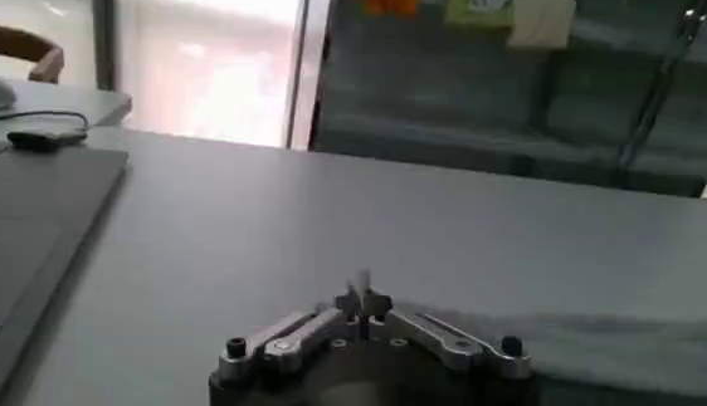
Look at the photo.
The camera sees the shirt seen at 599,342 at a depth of 0.30 m.
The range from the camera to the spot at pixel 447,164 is 1.66 m.
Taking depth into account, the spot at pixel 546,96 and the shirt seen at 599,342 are 1.51 m apart.
